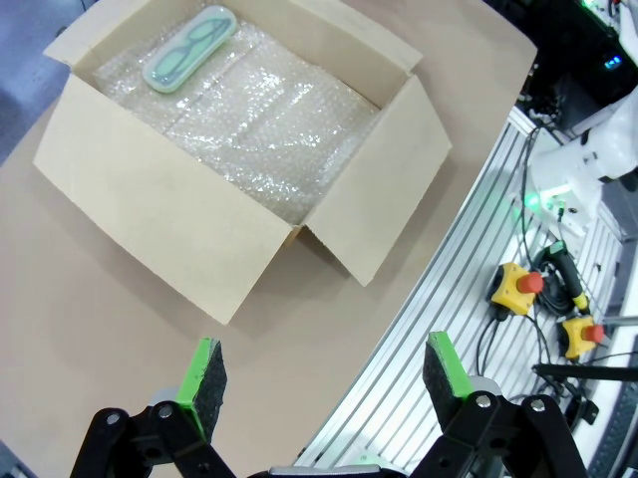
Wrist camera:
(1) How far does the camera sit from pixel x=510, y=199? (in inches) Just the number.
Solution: 27.7
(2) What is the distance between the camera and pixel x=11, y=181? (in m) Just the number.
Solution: 0.389
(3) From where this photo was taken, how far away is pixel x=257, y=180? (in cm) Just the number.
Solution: 43.7
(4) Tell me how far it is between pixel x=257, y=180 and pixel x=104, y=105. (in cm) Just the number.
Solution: 21.2
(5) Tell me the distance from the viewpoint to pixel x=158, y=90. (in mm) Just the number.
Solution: 430
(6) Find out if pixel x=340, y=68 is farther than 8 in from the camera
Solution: yes
